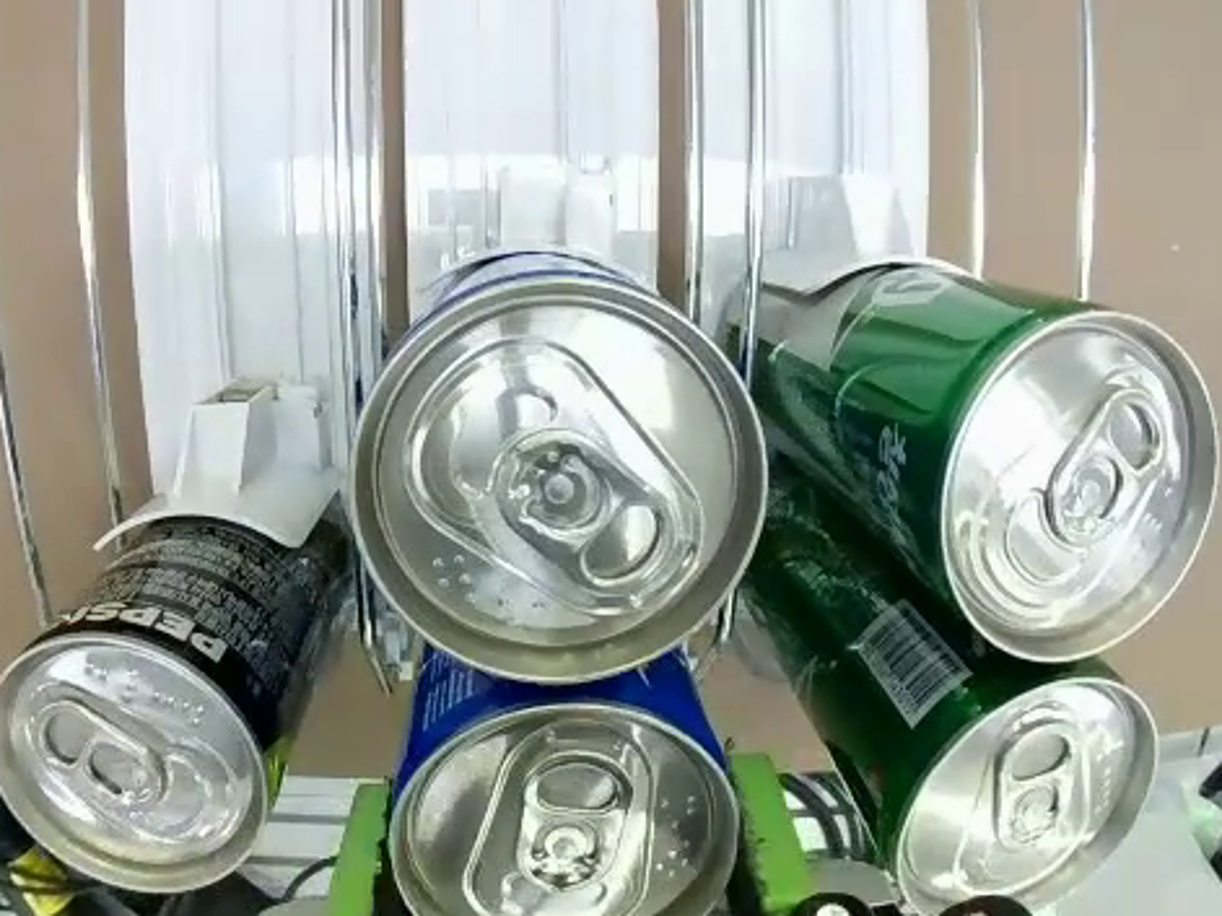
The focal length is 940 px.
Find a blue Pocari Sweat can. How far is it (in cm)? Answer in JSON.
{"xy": [561, 813], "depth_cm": 12.6}
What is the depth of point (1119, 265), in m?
0.236
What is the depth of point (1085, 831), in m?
0.134
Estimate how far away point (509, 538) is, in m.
0.114
